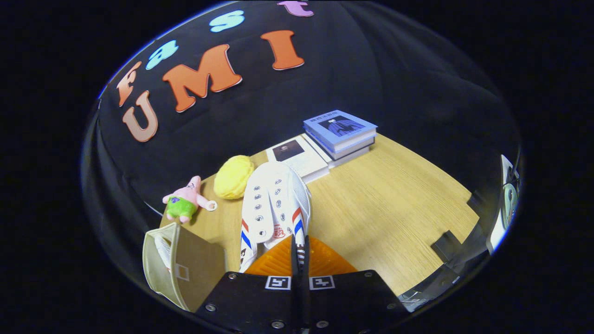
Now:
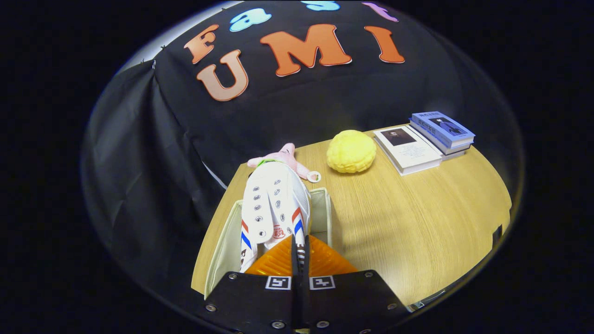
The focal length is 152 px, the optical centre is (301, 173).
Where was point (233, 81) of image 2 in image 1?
[146, 122]
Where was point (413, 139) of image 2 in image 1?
[302, 150]
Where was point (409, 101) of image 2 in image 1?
[311, 105]
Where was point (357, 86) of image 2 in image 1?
[249, 106]
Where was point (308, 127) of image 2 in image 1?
[213, 155]
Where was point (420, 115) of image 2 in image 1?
[311, 121]
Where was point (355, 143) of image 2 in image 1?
[229, 172]
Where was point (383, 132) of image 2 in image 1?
[274, 149]
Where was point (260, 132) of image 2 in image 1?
[176, 166]
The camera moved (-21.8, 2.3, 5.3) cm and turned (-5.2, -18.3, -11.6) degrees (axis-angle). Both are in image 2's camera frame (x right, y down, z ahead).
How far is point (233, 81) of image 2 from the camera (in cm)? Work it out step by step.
In image 1: (146, 122)
Lens distortion: too large to triangulate
Depth by eye ~ 56.4 cm
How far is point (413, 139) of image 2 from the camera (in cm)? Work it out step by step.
In image 1: (302, 150)
Lens distortion: too large to triangulate
Depth by eye ~ 43.6 cm
